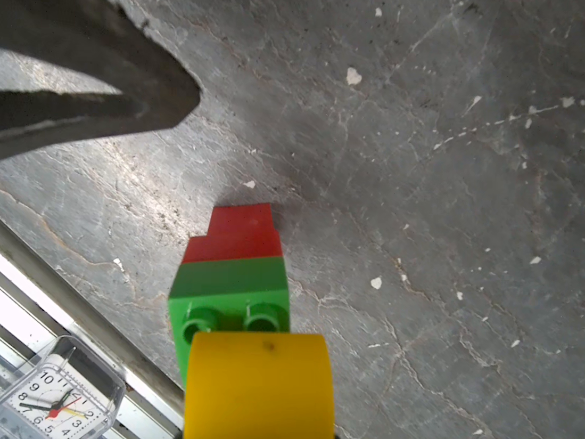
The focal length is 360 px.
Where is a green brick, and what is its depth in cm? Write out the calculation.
Location: (238, 290)
Edge pixels: (171, 325), (289, 306)
Size in pixels = sqrt((289 - 171)^2 + (325 - 306)^2) = 120 px
True size: about 3.2 cm
Distance from the camera = focal length * true size / size in pixels = 360 * 3.2 / 120 = 9.6 cm
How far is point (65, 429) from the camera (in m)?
0.227
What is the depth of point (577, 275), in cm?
22.5
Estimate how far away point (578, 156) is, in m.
0.195
